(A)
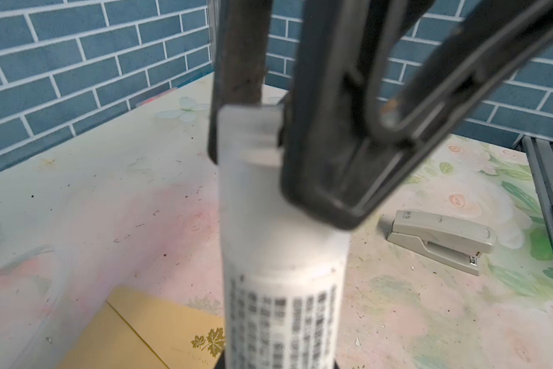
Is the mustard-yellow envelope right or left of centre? left
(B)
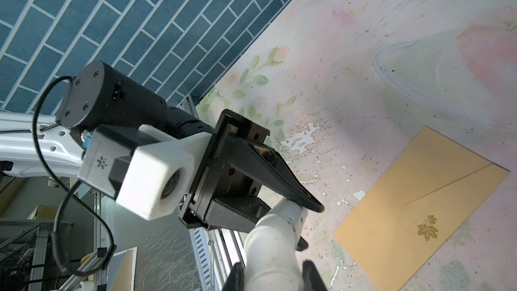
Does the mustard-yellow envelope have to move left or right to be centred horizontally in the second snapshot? left
